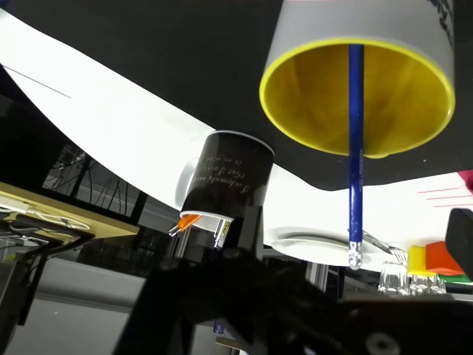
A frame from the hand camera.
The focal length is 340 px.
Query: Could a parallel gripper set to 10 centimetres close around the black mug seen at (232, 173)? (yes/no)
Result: yes
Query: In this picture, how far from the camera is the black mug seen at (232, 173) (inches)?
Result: 14.2 inches
